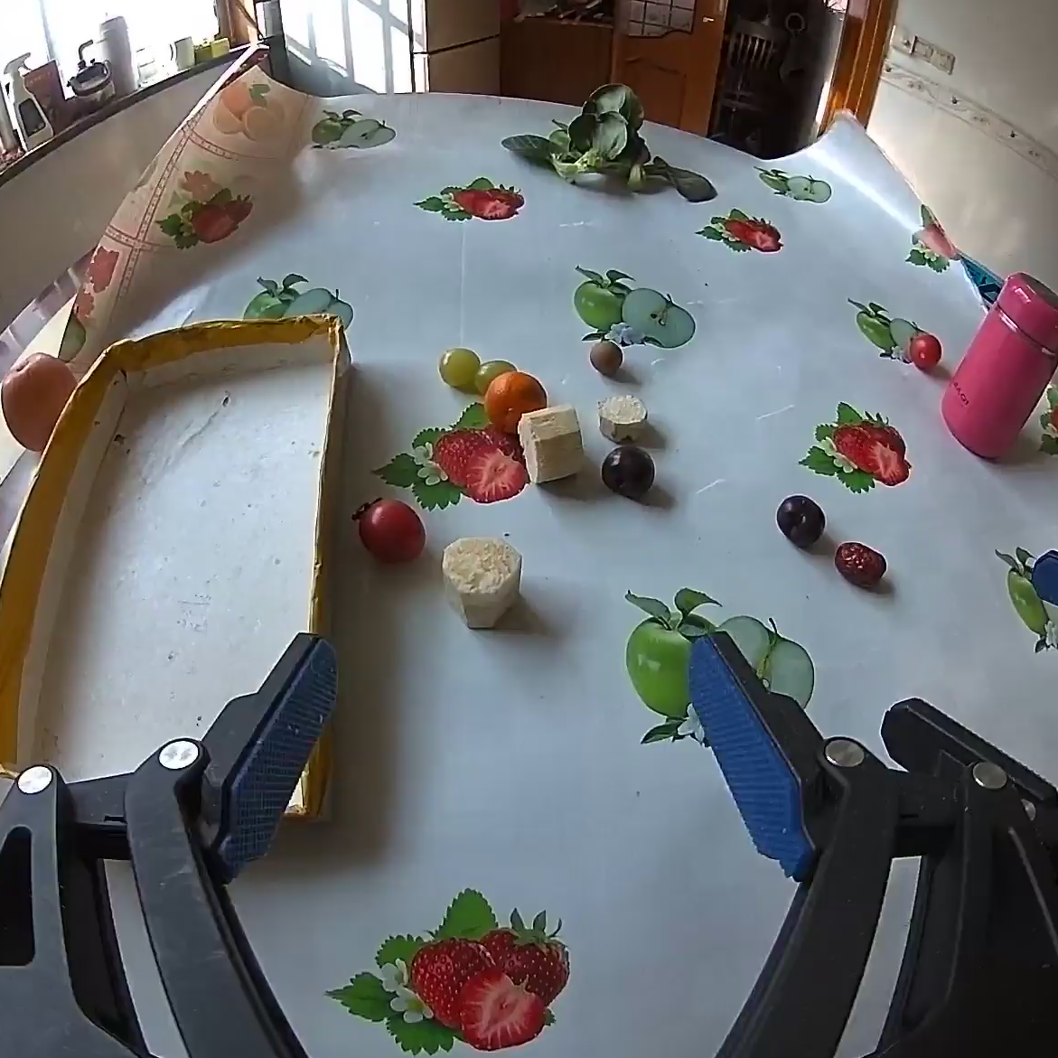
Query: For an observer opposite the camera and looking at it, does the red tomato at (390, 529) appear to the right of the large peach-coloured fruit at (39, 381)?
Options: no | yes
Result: no
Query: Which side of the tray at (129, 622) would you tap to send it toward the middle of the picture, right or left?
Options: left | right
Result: left
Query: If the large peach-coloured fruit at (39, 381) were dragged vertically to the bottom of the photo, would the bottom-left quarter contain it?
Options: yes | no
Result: yes
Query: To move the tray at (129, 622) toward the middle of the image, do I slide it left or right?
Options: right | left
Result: right
